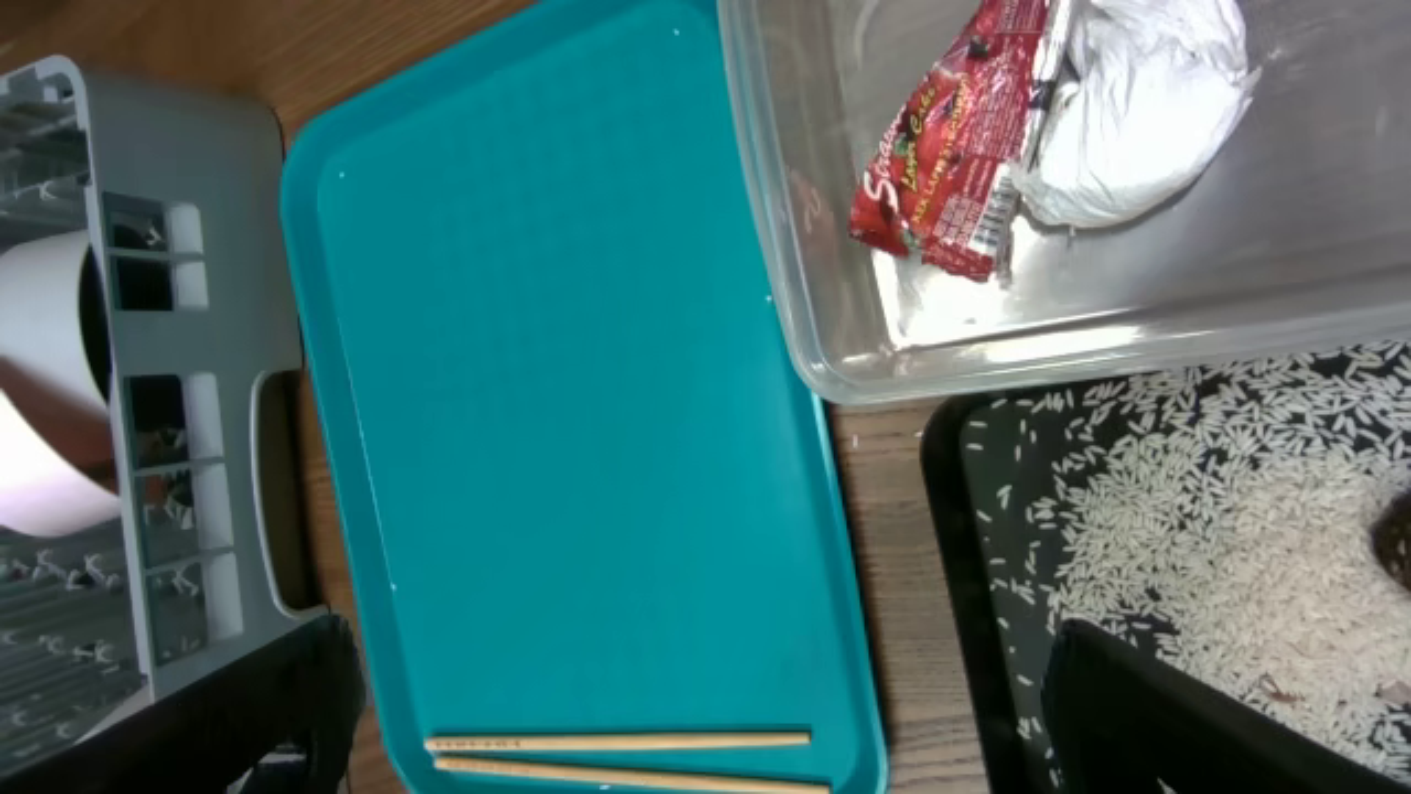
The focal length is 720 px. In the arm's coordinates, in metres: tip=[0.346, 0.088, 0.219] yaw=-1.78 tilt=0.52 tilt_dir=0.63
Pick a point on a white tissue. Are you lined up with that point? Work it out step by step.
White tissue: at (1154, 106)
Going straight down, the gripper lands at: (910, 434)
Gap right in the picture ≈ 0.076 m
Gap up in the picture ≈ 0.114 m
Picture right, in the arm's axes = (cos(yaw), sin(yaw)) = (cos(-1.78), sin(-1.78)) = (-0.208, -0.978)
Picture up, in the arm's axes = (-sin(yaw), cos(yaw)) = (0.978, -0.208)
Move = gap right × picture right + gap up × picture up = 0.076 × (-0.208, -0.978) + 0.114 × (0.978, -0.208) = (0.096, -0.098) m
Target = tip + move = (0.346, 0.088) + (0.096, -0.098) = (0.442, -0.010) m
Length of the move = √(0.096² + (-0.098)²) = 0.137 m
Lined up (within 0.02 m)? 0.137 ≥ 0.02, so no
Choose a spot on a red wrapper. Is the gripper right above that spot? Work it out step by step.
Red wrapper: at (933, 206)
Going straight down, the gripper lands at: (910, 434)
Gap right in the picture ≈ 0.008 m
Gap up in the picture ≈ 0.091 m
Picture right, in the arm's axes = (cos(yaw), sin(yaw)) = (cos(-1.78), sin(-1.78)) = (-0.208, -0.978)
Picture up, in the arm's axes = (-sin(yaw), cos(yaw)) = (0.978, -0.208)
Move = gap right × picture right + gap up × picture up = 0.008 × (-0.208, -0.978) + 0.091 × (0.978, -0.208) = (0.087, -0.027) m
Target = tip + move = (0.346, 0.088) + (0.087, -0.027) = (0.433, 0.061) m
Length of the move = √(0.087² + (-0.027)²) = 0.091 m
Lined up (within 0.02 m)? 0.091 ≥ 0.02, so no
